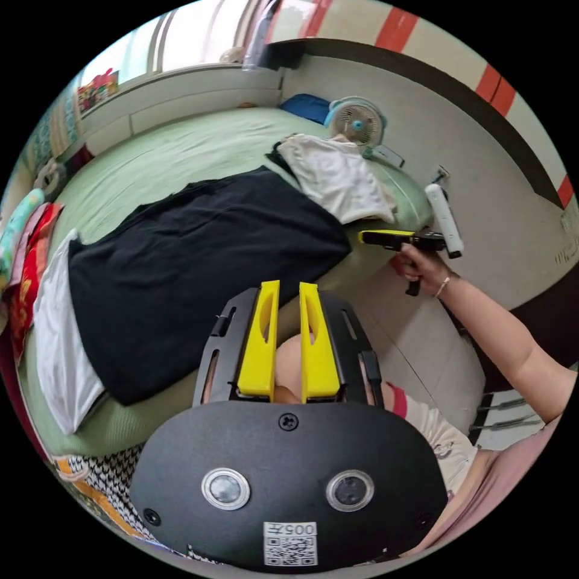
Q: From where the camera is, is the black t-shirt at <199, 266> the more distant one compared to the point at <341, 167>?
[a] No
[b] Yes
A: a
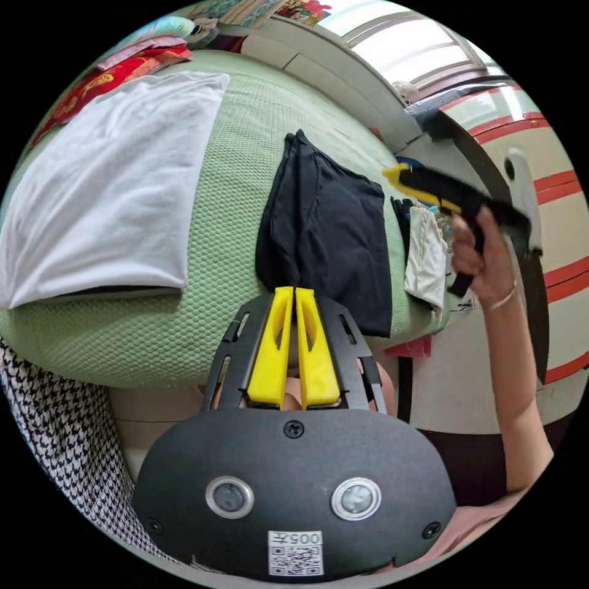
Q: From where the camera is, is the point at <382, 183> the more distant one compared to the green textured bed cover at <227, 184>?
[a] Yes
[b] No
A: a
